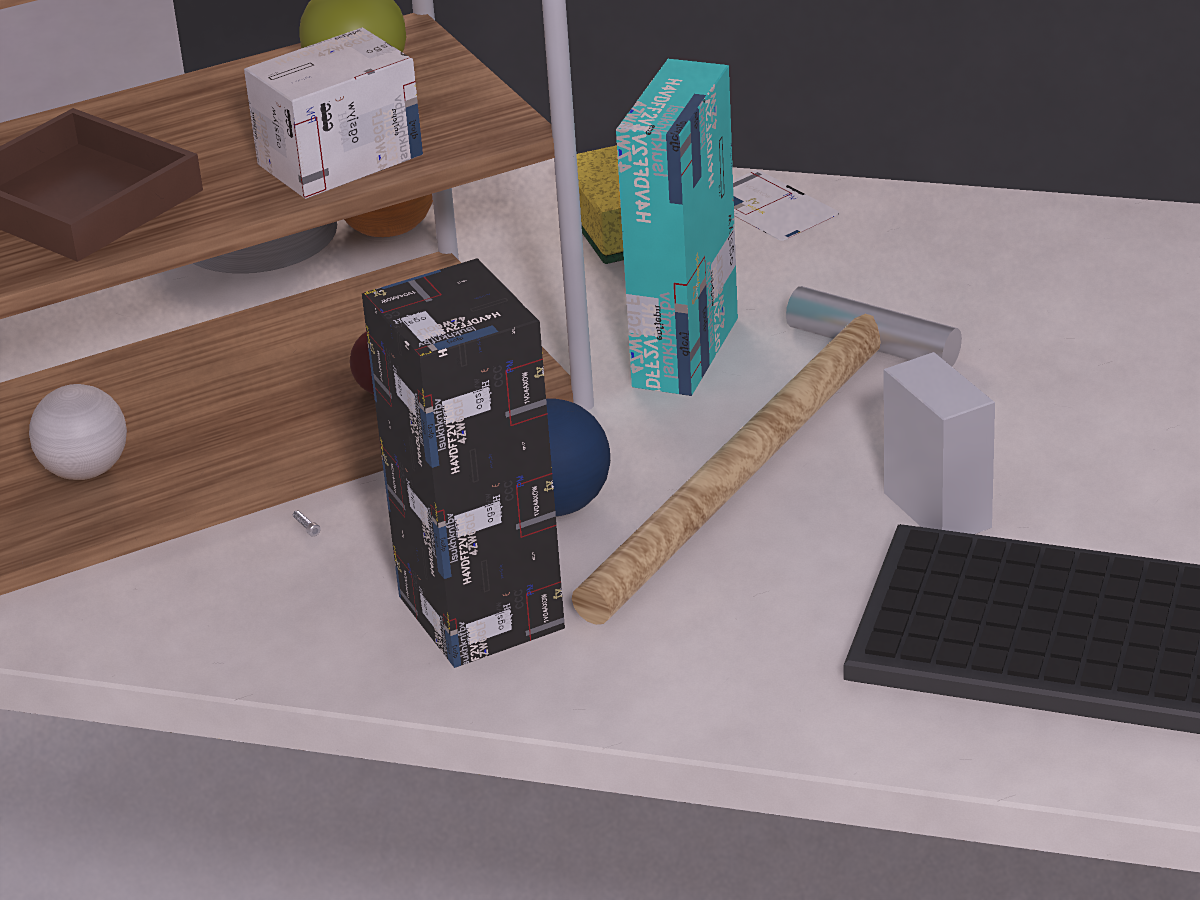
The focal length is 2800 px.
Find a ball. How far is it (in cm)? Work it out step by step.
Position in the image: (77, 432)
Edge pixels: (29, 432), (126, 432)
Apparent size = 126 - 29 = 97 px
True size ≈ 5.6 cm
Depth = focal length × true size / apparent size = 2800 × 5.6 / 97 = 161.6 cm
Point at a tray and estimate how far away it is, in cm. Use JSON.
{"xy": [89, 183], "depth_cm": 159.9}
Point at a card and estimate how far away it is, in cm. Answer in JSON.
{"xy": [776, 206], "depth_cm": 191.4}
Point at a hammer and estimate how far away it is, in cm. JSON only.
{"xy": [763, 434], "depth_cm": 164.5}
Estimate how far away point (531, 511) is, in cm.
148.7
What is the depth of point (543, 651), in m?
1.525
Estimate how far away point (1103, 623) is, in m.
1.489
